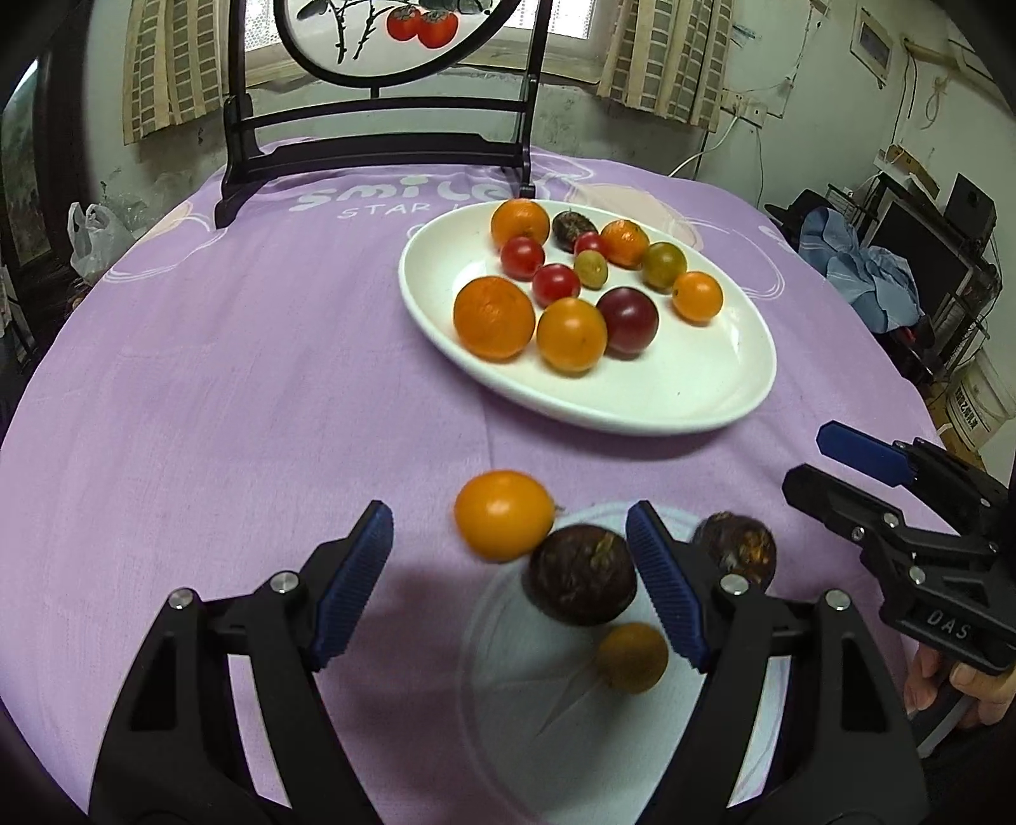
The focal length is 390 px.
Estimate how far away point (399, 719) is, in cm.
9.9
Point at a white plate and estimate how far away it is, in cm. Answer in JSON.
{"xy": [696, 379], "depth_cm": 22.1}
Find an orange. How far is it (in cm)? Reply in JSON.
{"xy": [492, 313], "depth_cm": 18.3}
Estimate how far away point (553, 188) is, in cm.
41.0
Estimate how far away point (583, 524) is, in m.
0.144
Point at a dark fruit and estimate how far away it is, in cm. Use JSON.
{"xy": [580, 574], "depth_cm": 12.8}
